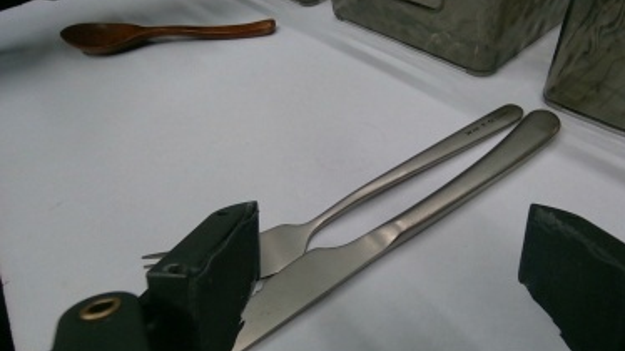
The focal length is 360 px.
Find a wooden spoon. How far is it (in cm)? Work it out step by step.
Location: (102, 39)
Edges: (64, 40), (268, 34)
Span in the image = √((268 - 64)² + (40 - 34)²) = 204 px
Actual span ≈ 17.3 cm
Depth = focal length · actual span / span in the image = 360 · 17.3 / 204 = 30.5 cm
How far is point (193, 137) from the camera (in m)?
0.22
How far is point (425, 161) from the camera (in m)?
0.18
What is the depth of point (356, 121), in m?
0.21
